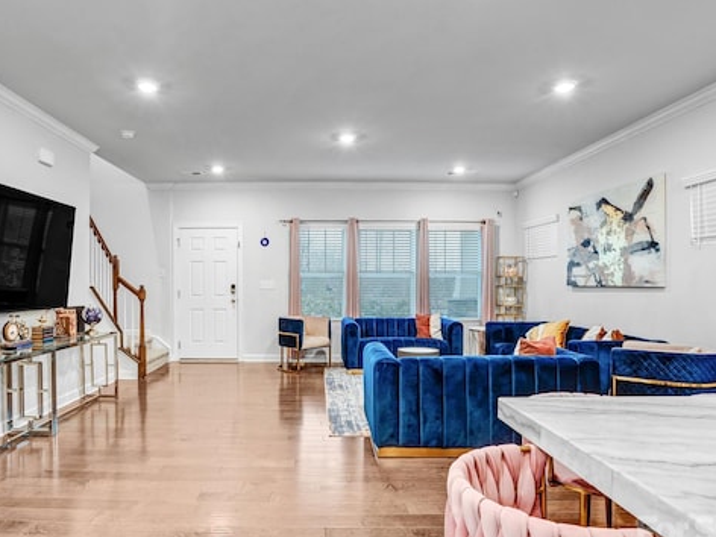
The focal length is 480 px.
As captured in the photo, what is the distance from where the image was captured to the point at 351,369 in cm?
661

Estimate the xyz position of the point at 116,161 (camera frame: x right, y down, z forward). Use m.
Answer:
(-3.12, -1.38, 5.97)

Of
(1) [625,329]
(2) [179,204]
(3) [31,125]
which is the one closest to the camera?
(3) [31,125]

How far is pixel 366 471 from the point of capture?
3.25m

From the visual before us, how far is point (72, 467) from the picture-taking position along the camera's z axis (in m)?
3.11

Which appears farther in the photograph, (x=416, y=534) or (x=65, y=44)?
(x=65, y=44)

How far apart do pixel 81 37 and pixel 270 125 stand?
6.67 ft

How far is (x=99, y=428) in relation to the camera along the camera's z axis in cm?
398

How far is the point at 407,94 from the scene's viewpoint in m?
4.11

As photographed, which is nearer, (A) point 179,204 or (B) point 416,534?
(B) point 416,534

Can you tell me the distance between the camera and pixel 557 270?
21.9ft

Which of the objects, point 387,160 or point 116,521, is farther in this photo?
point 387,160

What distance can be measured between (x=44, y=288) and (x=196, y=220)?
11.3 feet

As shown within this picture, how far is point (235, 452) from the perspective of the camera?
352cm

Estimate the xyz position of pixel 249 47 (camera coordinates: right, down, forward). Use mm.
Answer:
(-727, -1458, 3179)

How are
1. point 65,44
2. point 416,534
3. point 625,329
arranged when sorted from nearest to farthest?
1. point 416,534
2. point 65,44
3. point 625,329

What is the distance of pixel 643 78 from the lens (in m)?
3.96

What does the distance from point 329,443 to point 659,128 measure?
13.6 ft

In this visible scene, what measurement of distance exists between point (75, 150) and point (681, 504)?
221 inches

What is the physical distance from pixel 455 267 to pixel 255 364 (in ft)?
11.5

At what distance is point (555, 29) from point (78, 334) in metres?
4.66

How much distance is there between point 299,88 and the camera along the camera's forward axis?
153 inches

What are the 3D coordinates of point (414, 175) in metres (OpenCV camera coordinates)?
(0.80, -1.35, 7.19)
